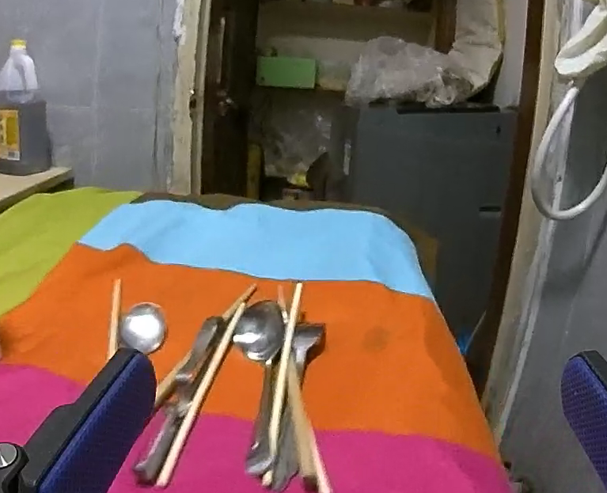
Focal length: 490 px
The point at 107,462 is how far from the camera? I'd estimate 8.6 centimeters.
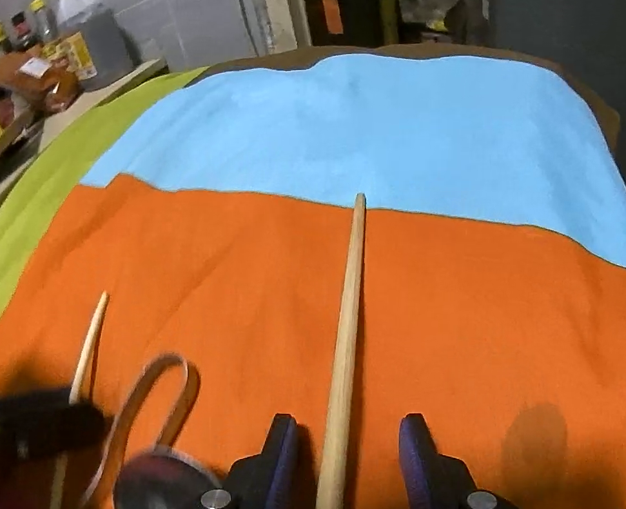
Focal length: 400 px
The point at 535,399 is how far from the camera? I'd estimate 10.3 centimeters.
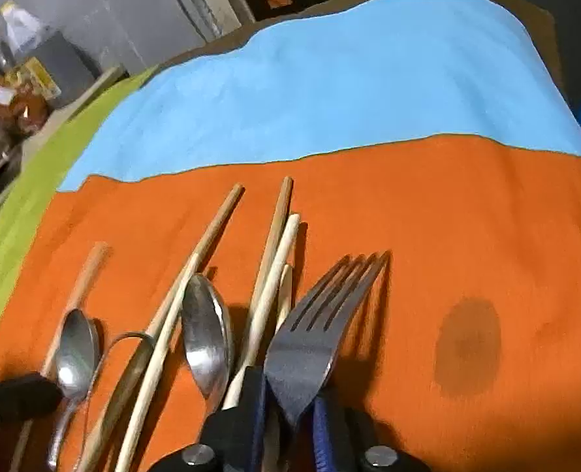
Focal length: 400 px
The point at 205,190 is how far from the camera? I'd estimate 21.2 centimeters.
